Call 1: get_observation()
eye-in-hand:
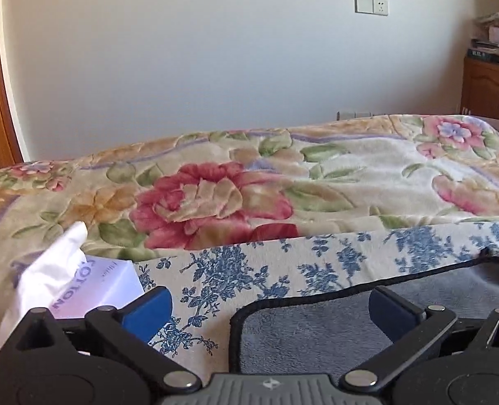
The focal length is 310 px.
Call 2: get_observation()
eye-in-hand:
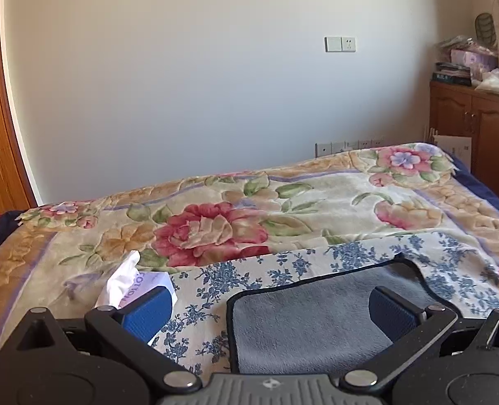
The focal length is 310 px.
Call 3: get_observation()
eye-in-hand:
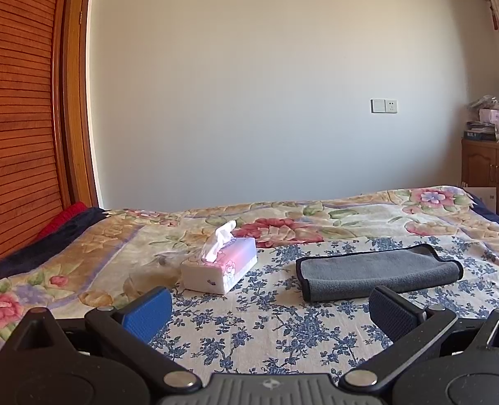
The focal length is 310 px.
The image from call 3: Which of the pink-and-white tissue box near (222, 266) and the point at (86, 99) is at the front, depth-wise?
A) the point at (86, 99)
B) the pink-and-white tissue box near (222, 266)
B
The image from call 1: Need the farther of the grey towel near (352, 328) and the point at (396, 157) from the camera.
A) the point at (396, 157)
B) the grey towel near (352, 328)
A
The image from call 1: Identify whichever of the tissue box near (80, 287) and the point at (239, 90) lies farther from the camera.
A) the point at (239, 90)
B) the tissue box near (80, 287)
A
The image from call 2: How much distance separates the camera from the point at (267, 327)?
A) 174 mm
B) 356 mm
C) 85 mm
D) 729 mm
B
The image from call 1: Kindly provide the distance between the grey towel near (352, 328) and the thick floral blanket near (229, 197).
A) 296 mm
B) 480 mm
A
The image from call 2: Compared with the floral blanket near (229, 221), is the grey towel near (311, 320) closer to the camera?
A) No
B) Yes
B
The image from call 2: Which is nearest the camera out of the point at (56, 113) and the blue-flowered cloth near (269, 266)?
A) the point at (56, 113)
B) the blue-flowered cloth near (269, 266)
B
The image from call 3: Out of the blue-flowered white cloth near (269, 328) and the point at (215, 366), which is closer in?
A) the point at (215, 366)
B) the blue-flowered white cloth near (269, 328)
A
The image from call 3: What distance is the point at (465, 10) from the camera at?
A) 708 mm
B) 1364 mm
B
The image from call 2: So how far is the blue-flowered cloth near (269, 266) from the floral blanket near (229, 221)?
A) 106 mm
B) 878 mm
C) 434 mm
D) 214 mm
D
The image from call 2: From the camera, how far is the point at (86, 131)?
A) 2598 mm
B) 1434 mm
B
